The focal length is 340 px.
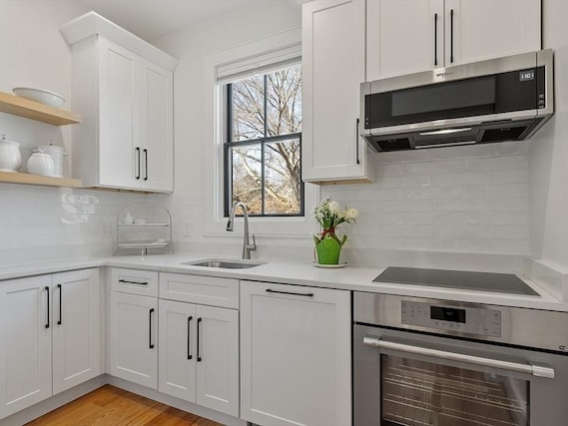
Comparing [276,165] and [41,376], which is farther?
[276,165]

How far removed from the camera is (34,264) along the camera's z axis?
2.23 metres

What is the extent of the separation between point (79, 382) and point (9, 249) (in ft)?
3.23

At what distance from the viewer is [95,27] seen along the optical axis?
2417 mm

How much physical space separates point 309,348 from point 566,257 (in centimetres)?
113

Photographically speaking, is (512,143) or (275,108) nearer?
(512,143)

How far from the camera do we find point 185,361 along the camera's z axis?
6.72ft

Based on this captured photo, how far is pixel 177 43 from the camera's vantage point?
304 cm

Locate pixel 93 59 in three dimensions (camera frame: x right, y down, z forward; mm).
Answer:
(-1415, -1141, 2477)

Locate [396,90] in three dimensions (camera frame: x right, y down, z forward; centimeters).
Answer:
(56, -61, 169)

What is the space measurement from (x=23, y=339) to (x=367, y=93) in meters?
2.37

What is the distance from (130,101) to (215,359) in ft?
6.76

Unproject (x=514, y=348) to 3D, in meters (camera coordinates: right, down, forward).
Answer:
(0.89, 0.52, 1.31)

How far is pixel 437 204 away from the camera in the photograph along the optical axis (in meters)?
2.01

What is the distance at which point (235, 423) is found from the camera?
77.5 inches

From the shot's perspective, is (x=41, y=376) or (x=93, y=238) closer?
(x=41, y=376)

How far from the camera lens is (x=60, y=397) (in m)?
2.17

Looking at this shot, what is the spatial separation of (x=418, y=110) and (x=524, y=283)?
94 centimetres

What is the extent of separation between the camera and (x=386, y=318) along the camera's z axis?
1.52 metres

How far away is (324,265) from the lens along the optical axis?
2.08 meters

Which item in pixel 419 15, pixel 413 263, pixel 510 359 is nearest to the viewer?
pixel 510 359

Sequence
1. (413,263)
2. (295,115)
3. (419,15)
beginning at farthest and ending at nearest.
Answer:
(295,115) > (413,263) > (419,15)

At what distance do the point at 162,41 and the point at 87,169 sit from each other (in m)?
1.47
